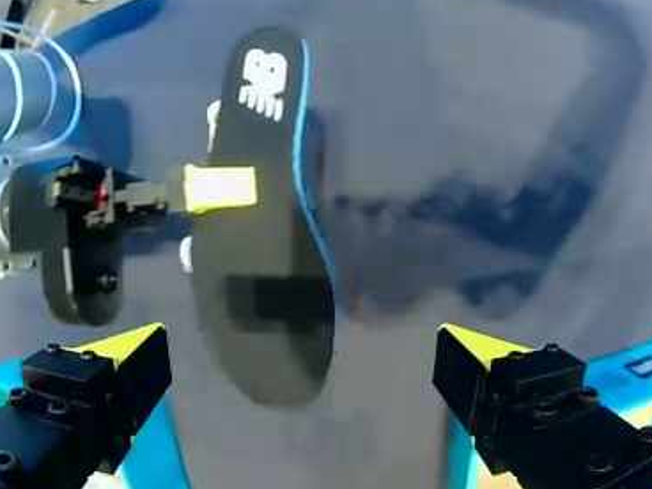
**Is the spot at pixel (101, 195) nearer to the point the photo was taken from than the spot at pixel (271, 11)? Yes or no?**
Yes.

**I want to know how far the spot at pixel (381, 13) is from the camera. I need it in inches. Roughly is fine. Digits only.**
17

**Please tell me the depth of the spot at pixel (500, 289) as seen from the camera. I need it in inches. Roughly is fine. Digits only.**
17

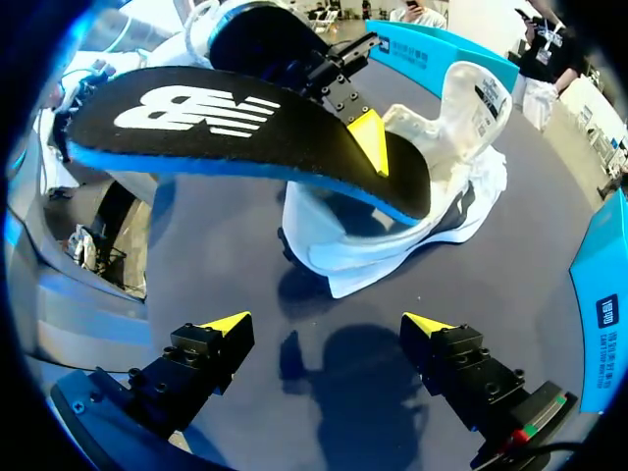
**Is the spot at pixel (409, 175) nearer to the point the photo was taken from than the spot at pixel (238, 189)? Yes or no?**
Yes.

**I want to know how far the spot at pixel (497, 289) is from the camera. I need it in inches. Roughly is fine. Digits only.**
7

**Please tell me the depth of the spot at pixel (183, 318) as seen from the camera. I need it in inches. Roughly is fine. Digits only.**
8

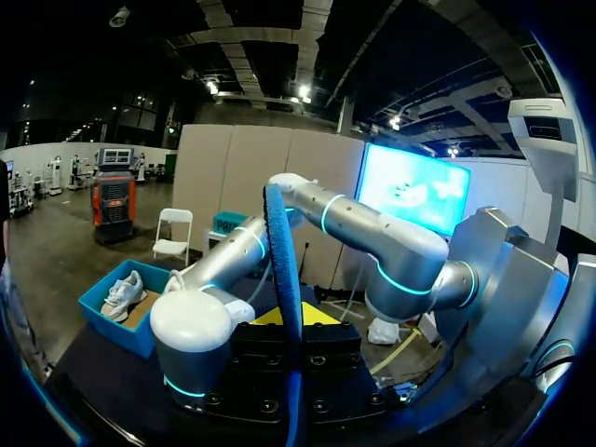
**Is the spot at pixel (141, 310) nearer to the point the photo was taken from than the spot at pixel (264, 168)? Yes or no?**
Yes.

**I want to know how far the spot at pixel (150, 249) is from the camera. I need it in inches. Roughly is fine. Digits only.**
96

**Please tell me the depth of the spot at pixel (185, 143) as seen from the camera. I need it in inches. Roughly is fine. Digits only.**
86

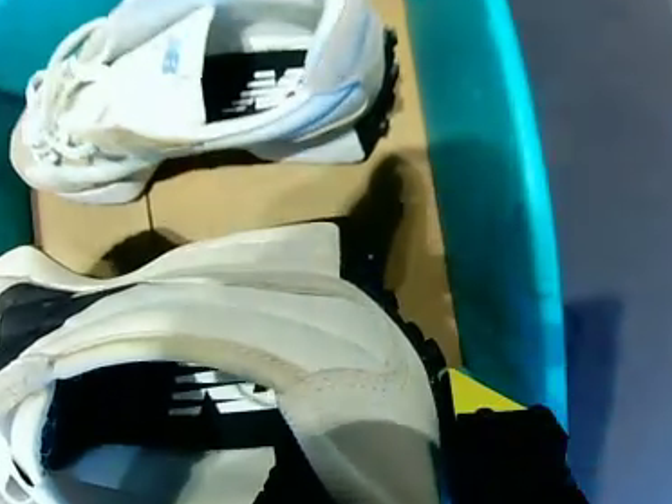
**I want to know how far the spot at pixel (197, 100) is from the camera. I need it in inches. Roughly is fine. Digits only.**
6

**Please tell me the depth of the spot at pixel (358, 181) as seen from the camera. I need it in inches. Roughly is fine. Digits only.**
10

